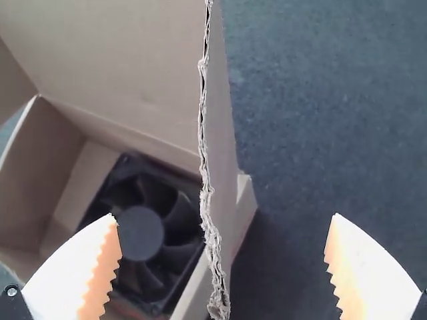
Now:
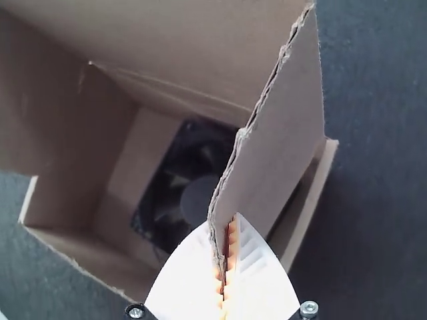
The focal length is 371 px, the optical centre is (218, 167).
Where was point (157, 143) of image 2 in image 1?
[95, 173]
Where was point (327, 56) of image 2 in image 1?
[254, 82]
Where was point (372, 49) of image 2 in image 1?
[300, 70]
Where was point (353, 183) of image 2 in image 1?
[280, 201]
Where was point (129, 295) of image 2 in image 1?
hidden
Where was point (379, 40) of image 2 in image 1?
[307, 61]
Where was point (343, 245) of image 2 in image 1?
[273, 263]
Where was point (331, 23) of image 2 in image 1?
[260, 49]
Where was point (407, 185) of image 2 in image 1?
[338, 200]
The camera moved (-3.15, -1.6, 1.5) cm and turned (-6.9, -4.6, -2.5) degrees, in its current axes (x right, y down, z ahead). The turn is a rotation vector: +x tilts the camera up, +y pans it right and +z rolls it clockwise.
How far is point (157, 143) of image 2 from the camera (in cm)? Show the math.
Match in image 1: (95, 173)
Lens distortion: too large to triangulate
Estimated depth ≈ 29.6 cm
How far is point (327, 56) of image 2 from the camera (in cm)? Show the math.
Match in image 1: (254, 82)
Lens distortion: too large to triangulate
Estimated depth ≈ 28.4 cm
